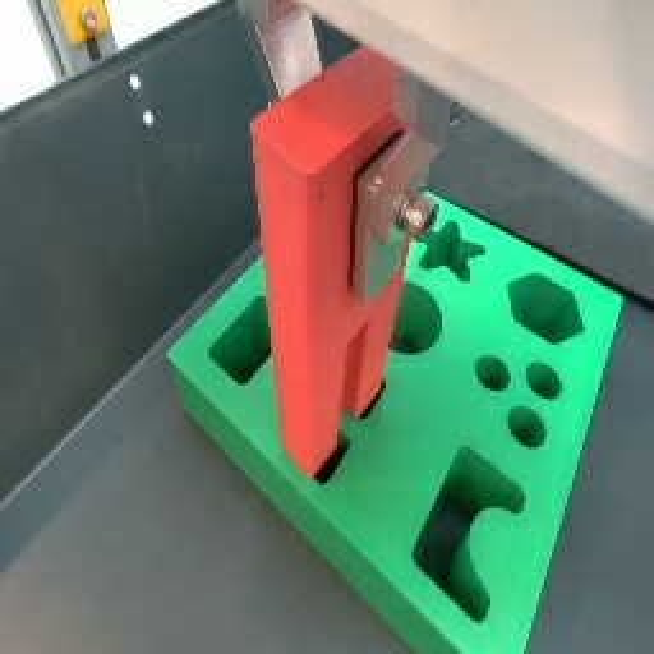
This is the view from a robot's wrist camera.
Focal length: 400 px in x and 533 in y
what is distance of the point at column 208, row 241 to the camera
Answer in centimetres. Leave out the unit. 34.8
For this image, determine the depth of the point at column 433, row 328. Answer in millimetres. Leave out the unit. 292
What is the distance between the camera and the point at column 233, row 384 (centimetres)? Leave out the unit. 24.6
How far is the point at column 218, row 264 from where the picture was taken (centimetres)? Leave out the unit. 36.0
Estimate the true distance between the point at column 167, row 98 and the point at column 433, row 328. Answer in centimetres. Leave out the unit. 23.5
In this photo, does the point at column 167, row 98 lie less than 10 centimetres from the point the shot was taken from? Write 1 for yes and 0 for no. 0
